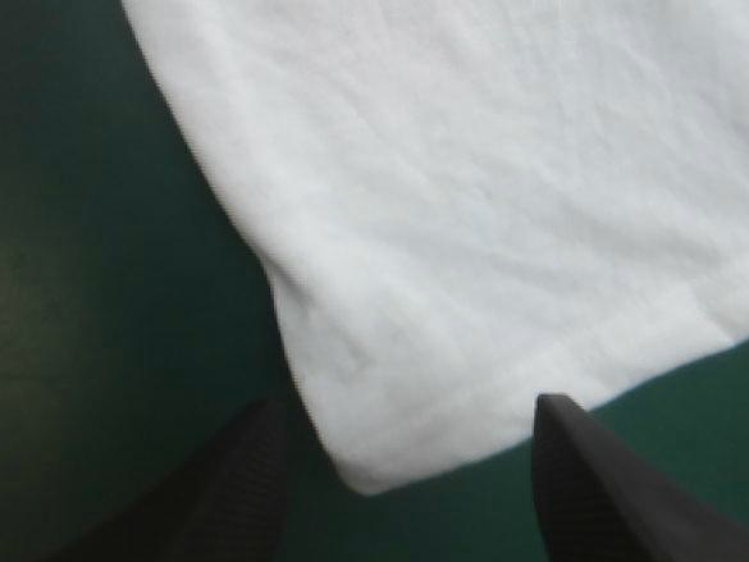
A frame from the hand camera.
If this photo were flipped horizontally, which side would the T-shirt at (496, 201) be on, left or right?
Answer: left
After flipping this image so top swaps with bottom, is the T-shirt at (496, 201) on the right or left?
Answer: right
